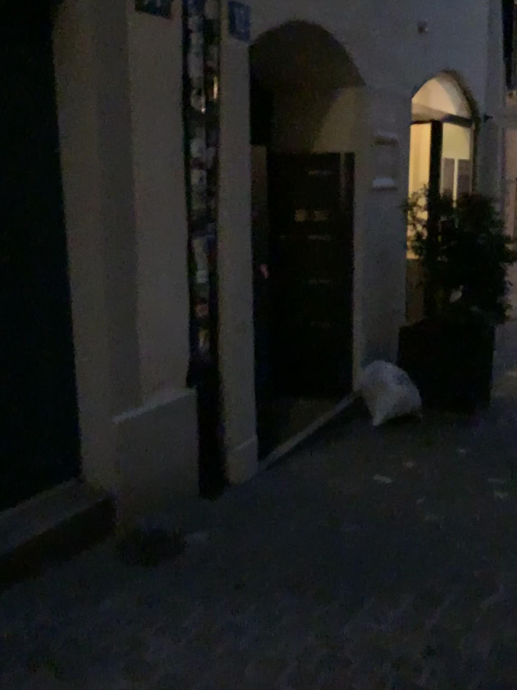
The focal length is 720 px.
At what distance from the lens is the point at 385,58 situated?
15.8 feet

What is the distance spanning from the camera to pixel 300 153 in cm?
490

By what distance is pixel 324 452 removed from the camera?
4248 mm

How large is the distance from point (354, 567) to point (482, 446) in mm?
2029

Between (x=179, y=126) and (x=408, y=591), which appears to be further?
(x=179, y=126)

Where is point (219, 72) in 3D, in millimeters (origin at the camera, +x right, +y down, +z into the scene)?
(-171, -1203, 3132)

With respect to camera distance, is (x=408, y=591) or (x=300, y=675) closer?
(x=300, y=675)

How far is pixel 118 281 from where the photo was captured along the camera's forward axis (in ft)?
9.12

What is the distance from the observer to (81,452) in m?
2.94

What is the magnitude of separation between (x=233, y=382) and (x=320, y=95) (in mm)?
2319

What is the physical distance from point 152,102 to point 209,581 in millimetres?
1829

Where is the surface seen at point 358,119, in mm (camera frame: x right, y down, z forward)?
(668, -1513, 4776)

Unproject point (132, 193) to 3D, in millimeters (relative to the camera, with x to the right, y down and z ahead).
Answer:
(-489, -587, 2771)

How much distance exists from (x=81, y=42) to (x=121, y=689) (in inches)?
83.6

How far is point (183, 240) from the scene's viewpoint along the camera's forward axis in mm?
3090

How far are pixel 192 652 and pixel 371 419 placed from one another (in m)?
2.95

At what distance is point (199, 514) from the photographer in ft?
10.5

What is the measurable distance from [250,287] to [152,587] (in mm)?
1556

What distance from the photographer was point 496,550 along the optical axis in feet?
9.88

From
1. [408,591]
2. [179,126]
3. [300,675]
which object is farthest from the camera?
[179,126]

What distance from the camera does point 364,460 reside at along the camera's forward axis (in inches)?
163

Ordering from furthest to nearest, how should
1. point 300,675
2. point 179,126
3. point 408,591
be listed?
1. point 179,126
2. point 408,591
3. point 300,675
